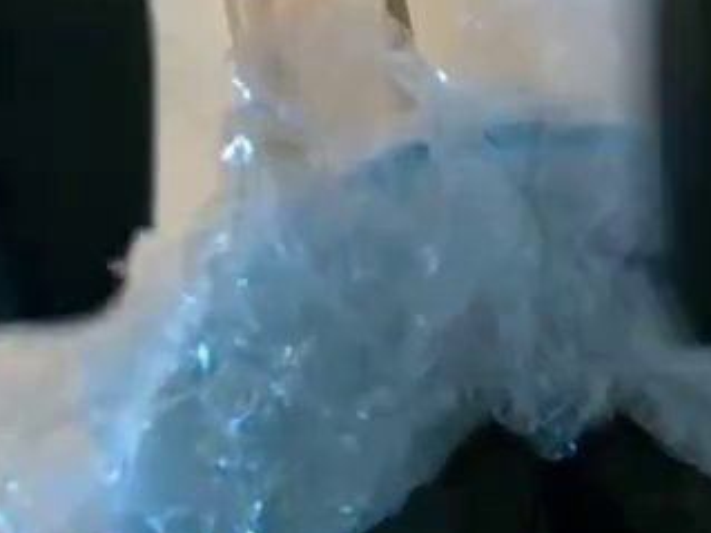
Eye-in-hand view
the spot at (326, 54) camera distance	17.4 cm
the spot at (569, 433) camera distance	8.1 cm
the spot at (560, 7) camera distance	16.5 cm
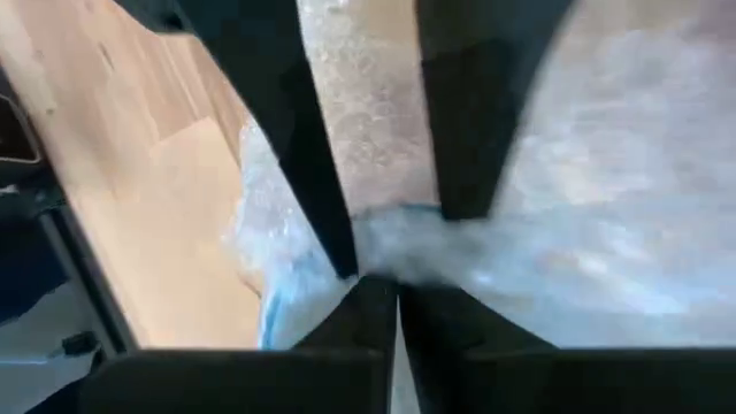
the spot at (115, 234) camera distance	21.4 cm
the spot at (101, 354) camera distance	20.9 cm
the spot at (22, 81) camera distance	22.1 cm
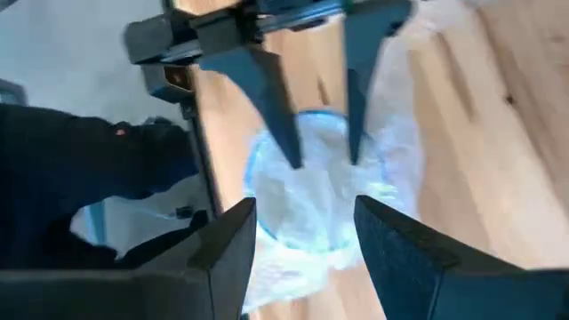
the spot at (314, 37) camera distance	28.4 cm
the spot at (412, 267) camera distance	6.9 cm
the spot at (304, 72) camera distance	28.4 cm
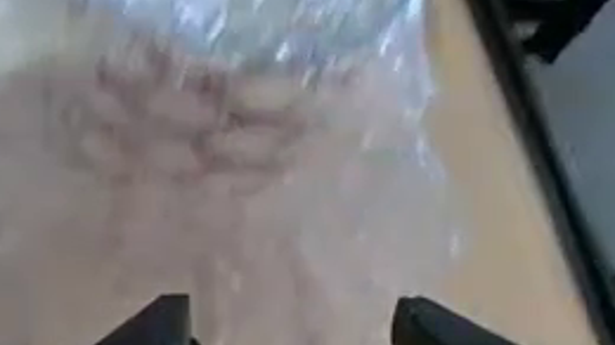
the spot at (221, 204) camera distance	25.3 cm
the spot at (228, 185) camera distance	25.8 cm
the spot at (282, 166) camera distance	27.0 cm
